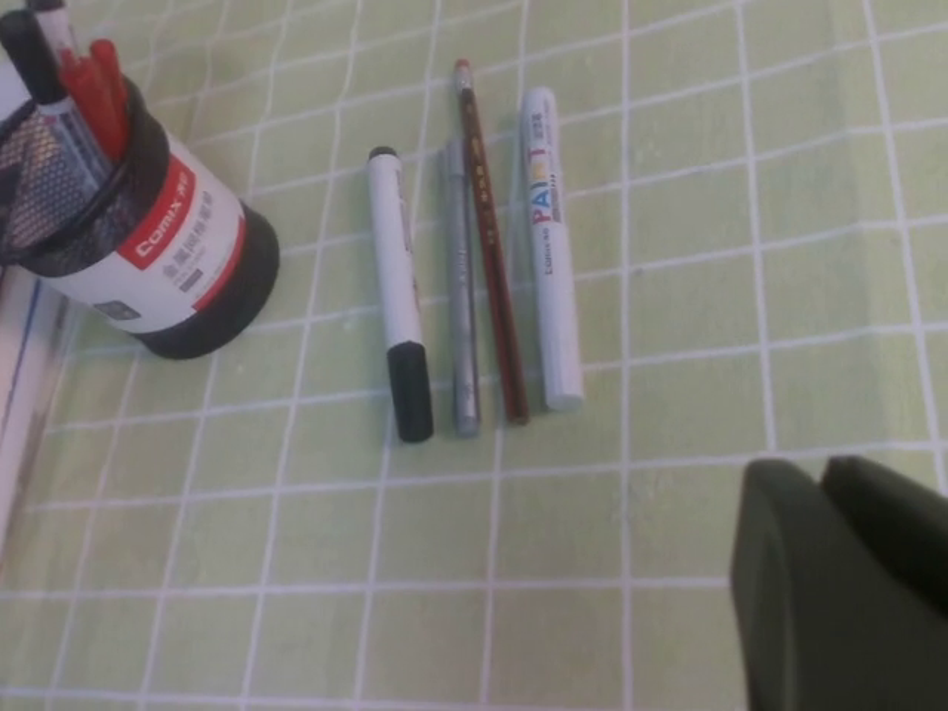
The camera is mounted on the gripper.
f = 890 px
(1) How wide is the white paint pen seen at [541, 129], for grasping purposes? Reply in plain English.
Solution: About 14 millimetres.
